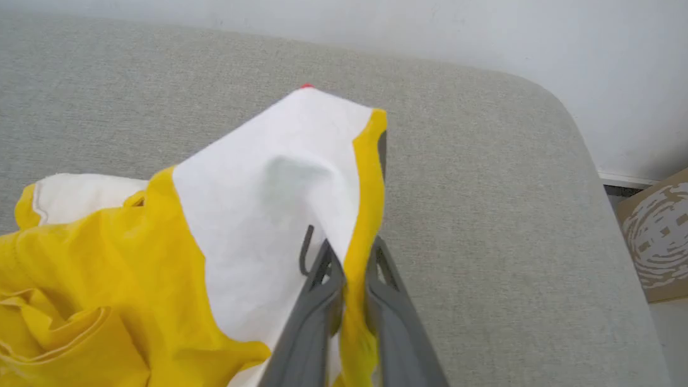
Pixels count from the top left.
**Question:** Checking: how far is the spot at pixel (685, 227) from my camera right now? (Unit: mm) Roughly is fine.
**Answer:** ~572 millimetres

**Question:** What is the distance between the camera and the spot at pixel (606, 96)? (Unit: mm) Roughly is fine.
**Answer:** ~501 millimetres

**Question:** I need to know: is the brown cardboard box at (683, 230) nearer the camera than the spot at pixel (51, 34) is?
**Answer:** No

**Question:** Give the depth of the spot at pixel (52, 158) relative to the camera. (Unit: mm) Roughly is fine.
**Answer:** ~216 millimetres

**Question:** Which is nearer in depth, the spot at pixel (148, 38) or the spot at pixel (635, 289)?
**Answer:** The spot at pixel (635, 289)

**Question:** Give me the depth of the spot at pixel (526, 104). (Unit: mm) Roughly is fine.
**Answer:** ~342 millimetres

